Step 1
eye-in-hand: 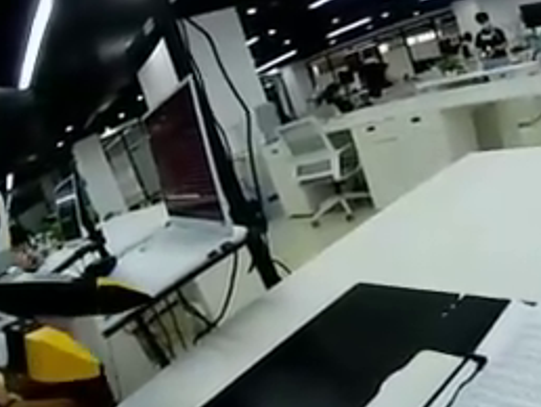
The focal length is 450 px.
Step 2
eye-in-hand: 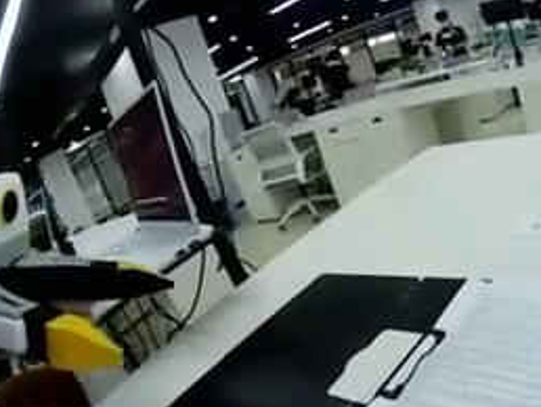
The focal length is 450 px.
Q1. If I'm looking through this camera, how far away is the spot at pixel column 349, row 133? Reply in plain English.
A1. Relative to the camera, the spot at pixel column 349, row 133 sits at a depth of 297.7 cm.

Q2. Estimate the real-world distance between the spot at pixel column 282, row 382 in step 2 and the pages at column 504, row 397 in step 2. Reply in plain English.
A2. The straight-line distance between the spot at pixel column 282, row 382 in step 2 and the pages at column 504, row 397 in step 2 is 24.5 cm.

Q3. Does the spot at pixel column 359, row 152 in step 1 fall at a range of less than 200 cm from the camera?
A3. No

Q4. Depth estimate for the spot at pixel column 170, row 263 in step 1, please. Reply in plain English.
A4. Seen from the camera, the spot at pixel column 170, row 263 in step 1 lies at a depth of 69.6 cm.

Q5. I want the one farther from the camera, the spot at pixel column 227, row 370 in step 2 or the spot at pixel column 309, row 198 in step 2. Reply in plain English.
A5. Of the spot at pixel column 227, row 370 in step 2 and the spot at pixel column 309, row 198 in step 2, the more remote from the camera is the spot at pixel column 309, row 198 in step 2.

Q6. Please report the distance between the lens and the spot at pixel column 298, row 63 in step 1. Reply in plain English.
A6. The picture puts the spot at pixel column 298, row 63 in step 1 at a depth of 570.2 cm.

